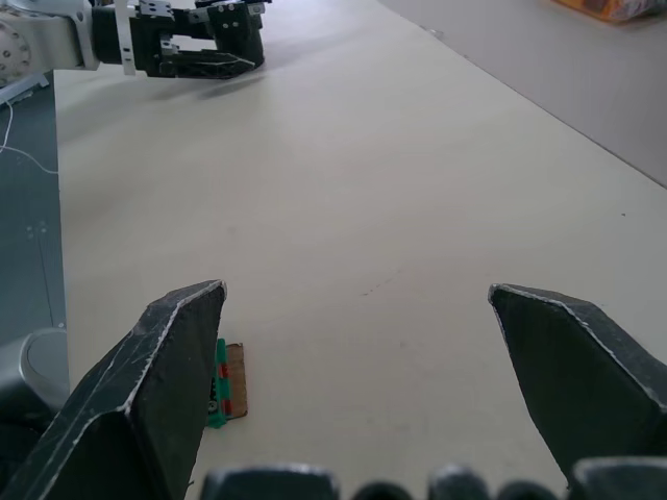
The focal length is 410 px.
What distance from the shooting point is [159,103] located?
1.323 feet

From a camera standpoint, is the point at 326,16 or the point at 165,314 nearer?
the point at 165,314

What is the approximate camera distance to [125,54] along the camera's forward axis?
374mm

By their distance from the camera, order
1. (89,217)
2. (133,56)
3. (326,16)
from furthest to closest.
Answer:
(326,16) > (133,56) > (89,217)

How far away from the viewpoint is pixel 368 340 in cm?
21.6

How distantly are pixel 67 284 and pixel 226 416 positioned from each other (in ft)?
0.500

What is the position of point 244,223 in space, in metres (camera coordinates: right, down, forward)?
(-0.062, -0.016, 0.284)

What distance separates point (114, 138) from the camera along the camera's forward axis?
37.1 cm

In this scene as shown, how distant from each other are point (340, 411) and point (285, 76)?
342 millimetres

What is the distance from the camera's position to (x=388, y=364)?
206 millimetres

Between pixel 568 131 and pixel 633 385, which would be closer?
pixel 633 385

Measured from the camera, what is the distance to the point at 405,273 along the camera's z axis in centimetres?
24.2

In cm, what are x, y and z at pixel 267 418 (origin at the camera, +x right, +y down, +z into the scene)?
(-3.2, 8.3, 19.6)

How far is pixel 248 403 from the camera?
20.1 centimetres

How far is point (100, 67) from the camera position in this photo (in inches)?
18.15

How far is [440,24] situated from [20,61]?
41.7 centimetres

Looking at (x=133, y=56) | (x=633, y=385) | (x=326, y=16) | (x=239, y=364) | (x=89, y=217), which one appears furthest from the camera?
(x=326, y=16)

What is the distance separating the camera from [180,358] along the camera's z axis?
73 mm

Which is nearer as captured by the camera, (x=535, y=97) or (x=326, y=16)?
(x=535, y=97)

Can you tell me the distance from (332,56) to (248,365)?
348 mm

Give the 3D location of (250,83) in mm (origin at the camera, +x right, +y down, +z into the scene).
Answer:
(-84, -165, 413)

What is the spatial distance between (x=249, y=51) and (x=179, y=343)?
408mm

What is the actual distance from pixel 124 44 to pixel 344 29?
0.787 ft
